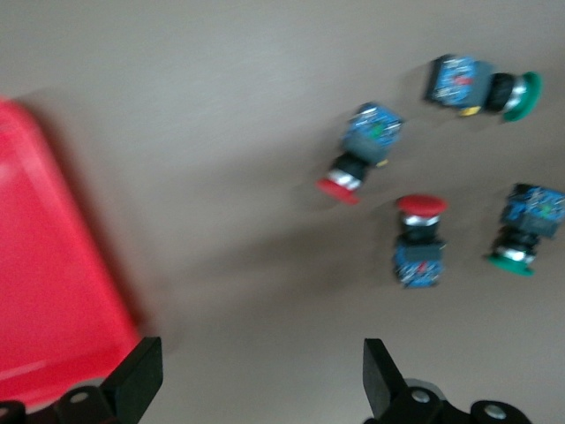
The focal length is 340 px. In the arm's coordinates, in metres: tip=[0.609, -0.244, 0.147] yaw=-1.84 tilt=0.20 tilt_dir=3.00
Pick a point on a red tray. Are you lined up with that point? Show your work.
Red tray: pixel (67, 330)
Spot straight below the gripper: (269, 234)
Offset right in the image ≈ -0.202 m
Offset up in the image ≈ -0.094 m
Image right, in the arm's axes = (cos(yaw), sin(yaw)) = (cos(-1.84), sin(-1.84)) = (-0.266, -0.964)
Image up, in the arm's axes = (-sin(yaw), cos(yaw)) = (0.964, -0.266)
Move = offset right · image right + offset up · image up = -0.202 · (-0.266, -0.964) + (-0.094) · (0.964, -0.266) = (-0.037, 0.220) m
Goal = tip + move = (0.609, -0.244) + (-0.037, 0.220) = (0.572, -0.024) m
Length of the move = √((-0.037)² + 0.220²) = 0.223 m
Lined up (within 0.02 m)? 0.223 ≥ 0.02, so no
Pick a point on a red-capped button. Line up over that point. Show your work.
Red-capped button: pixel (420, 205)
Spot straight below the gripper: (269, 234)
Offset right in the image ≈ 0.130 m
Offset up in the image ≈ 0.030 m
Image right, in the arm's axes = (cos(yaw), sin(yaw)) = (cos(-1.84), sin(-1.84)) = (-0.266, -0.964)
Image up, in the arm's axes = (-sin(yaw), cos(yaw)) = (0.964, -0.266)
Move = offset right · image right + offset up · image up = 0.130 · (-0.266, -0.964) + 0.030 · (0.964, -0.266) = (-0.006, -0.133) m
Goal = tip + move = (0.609, -0.244) + (-0.006, -0.133) = (0.603, -0.377) m
Length of the move = √((-0.006)² + (-0.133)²) = 0.133 m
Lined up before the move (within 0.02 m)? 0.133 ≥ 0.02, so no
